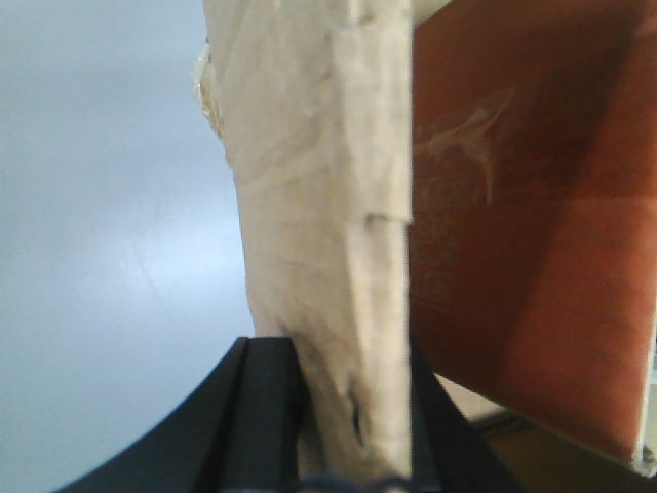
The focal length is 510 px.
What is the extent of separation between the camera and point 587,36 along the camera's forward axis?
0.137m

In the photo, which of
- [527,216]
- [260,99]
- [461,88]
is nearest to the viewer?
[260,99]

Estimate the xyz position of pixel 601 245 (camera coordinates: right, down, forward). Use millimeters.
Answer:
(70, 6, 125)

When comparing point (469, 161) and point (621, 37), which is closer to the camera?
point (621, 37)

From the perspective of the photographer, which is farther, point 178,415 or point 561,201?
point 561,201

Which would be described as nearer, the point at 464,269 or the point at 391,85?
the point at 391,85

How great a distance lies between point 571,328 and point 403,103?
0.311 ft

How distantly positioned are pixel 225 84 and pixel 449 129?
86 millimetres

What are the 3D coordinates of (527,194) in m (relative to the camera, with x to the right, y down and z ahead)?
(0.062, -0.008, 0.150)

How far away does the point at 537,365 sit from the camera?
0.140 meters

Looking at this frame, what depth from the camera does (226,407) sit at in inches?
3.15

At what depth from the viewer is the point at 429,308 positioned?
0.197 metres

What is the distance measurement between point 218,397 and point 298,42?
60 millimetres

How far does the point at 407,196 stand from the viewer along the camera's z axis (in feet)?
0.219

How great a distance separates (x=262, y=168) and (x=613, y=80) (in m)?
0.092

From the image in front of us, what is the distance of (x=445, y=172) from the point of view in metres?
0.193

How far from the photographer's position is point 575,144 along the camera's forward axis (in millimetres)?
136

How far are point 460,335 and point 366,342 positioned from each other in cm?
11.7

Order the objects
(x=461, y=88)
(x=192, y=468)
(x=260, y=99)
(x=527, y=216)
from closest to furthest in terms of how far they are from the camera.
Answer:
1. (x=192, y=468)
2. (x=260, y=99)
3. (x=527, y=216)
4. (x=461, y=88)

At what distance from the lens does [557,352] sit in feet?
0.438

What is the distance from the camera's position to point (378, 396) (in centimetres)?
6.8

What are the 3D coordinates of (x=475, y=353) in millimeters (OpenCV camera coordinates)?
(52, 43, 167)
